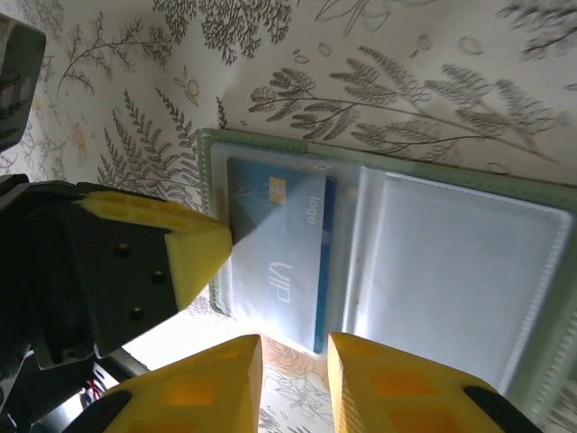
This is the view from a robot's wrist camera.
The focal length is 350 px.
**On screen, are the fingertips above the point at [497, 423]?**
yes

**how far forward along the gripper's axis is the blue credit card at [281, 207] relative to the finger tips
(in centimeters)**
6.6

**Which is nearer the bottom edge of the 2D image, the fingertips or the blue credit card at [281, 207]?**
the fingertips

